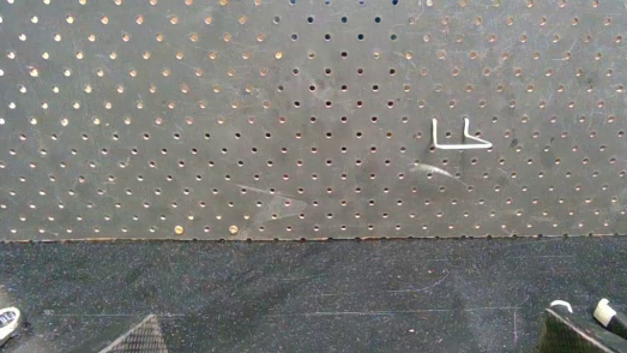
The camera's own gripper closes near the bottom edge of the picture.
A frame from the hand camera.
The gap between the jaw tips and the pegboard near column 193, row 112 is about 10.9 in.
